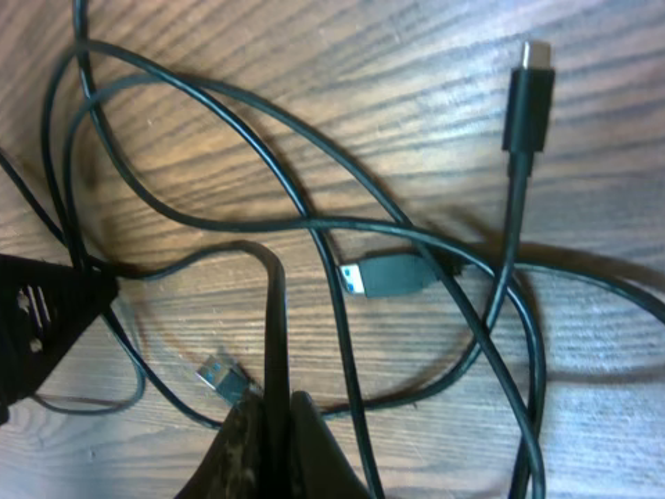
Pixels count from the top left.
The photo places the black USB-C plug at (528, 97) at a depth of 130 mm.
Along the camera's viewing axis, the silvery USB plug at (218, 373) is 237 mm out.
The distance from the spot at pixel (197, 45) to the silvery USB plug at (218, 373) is 162 mm.
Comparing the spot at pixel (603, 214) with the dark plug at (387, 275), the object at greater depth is the dark plug at (387, 275).
